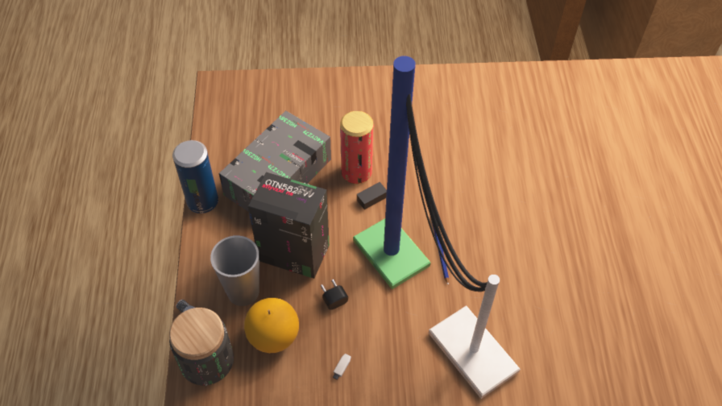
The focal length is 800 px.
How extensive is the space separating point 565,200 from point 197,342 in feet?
2.142

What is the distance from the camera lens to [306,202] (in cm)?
115.1

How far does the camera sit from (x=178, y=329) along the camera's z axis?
109.3 cm

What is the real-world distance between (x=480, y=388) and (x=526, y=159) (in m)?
0.442

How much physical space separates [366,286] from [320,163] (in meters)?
0.241

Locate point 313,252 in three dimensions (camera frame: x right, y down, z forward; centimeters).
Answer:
(-7.1, 7.4, 120.0)

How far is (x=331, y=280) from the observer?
123.8 centimetres

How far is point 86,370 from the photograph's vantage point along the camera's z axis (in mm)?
2173

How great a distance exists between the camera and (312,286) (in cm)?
124.8

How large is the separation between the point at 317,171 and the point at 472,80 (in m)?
0.358

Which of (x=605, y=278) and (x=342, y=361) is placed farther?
(x=605, y=278)

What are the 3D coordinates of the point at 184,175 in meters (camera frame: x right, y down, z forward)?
(-0.272, -0.043, 1.236)

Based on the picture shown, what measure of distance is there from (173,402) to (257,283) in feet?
0.678

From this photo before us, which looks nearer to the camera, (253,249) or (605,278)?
(253,249)

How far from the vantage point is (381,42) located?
290.7 cm

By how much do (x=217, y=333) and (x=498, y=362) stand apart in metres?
0.406

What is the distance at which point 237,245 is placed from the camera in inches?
46.64

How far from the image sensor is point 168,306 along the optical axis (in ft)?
7.501

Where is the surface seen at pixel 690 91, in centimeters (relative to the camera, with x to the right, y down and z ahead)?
(61.5, -20.8, 148.9)

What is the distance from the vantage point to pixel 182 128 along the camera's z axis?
266.7 cm
